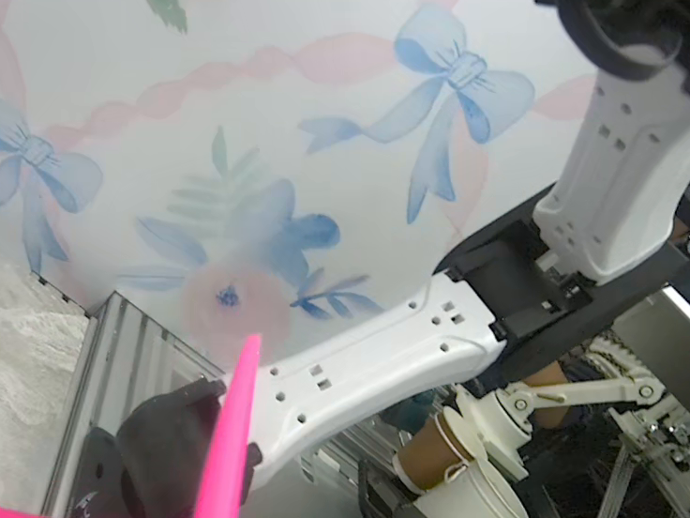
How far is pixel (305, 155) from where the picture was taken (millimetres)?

645 millimetres.

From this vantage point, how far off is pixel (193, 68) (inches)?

23.2 inches.

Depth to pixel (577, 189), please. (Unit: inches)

16.6 inches.

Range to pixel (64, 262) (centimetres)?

65.0 centimetres.

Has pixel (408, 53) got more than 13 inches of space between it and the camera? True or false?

True.

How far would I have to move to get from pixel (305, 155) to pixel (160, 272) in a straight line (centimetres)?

19.3 centimetres.

